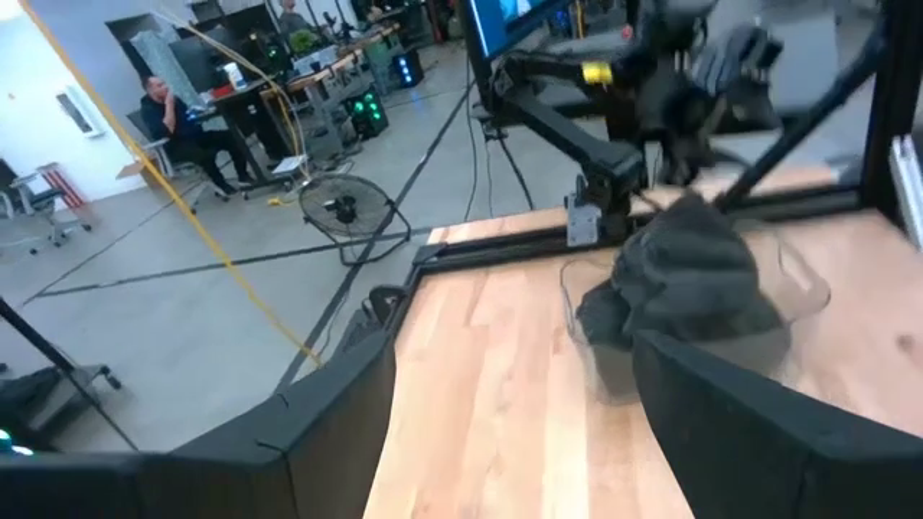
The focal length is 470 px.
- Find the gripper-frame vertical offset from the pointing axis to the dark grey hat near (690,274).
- Move 0.108 m down.
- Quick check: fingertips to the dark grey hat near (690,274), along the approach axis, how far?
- 0.325 m from the fingertips.
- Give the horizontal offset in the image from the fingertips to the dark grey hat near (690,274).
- 0.206 m right.
